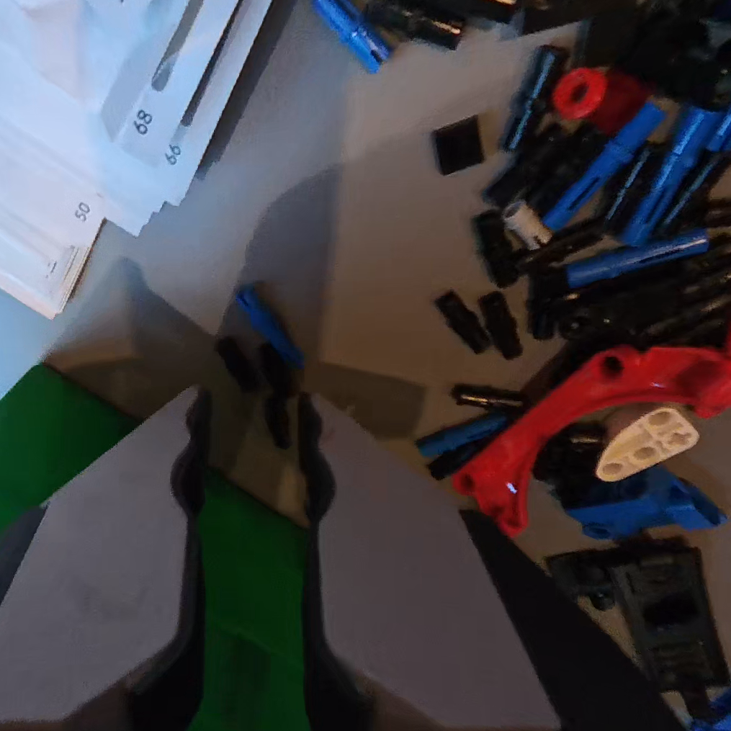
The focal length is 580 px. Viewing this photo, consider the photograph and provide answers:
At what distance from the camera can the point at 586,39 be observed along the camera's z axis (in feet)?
0.368

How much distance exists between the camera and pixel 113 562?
7.5 cm

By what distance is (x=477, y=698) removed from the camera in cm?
6.5

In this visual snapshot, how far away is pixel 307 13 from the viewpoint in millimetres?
112

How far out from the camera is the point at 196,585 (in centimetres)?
7.4

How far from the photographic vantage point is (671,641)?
0.214 m

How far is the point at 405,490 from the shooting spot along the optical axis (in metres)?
0.100

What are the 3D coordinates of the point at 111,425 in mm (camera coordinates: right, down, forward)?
(-74, 18, 157)

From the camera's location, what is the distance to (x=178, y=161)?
112 millimetres

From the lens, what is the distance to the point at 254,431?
0.168m
